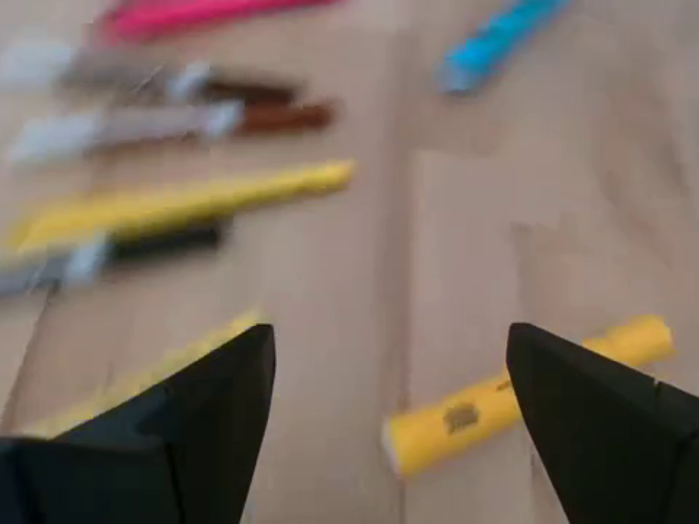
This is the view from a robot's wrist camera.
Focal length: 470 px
> to reach the yellow marker at (x=131, y=213) the gripper should move how much each direction in its frame
[m]
The yellow marker at (x=131, y=213) is 0.098 m to the left, 0.012 m up and 0.084 m forward.
> How far is the light blue marker at (x=471, y=64) displaced sideways from the gripper fingers? [m]
0.051 m to the right or so.
> How far off is the light blue marker at (x=471, y=64) from whoever took this picture? [m]
Roughly 0.247 m.
